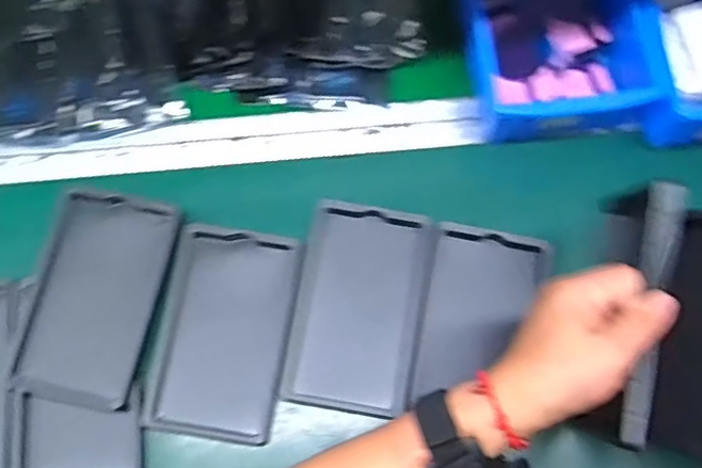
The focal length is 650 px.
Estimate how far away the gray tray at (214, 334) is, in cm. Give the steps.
Opposite edges: (242, 231), (206, 437)
Actual size ≈ 16.0 cm
Apparent size = √((242 − 206)² + (437 − 231)²) = 209 px
Depth = focal length × actual size ÷ apparent size = 650 × 16.0 ÷ 209 = 49.8 cm
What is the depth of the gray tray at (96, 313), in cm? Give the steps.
Opposite edges: (123, 196), (63, 402)
Actual size ≈ 16.2 cm
Apparent size = √((123 − 63)² + (402 − 196)²) = 215 px
Depth = focal length × actual size ÷ apparent size = 650 × 16.2 ÷ 215 = 49.0 cm
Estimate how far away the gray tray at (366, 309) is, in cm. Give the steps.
Opposite edges: (375, 207), (340, 410)
Actual size ≈ 16.1 cm
Apparent size = √((375 − 340)² + (410 − 207)²) = 206 px
Depth = focal length × actual size ÷ apparent size = 650 × 16.1 ÷ 206 = 50.8 cm
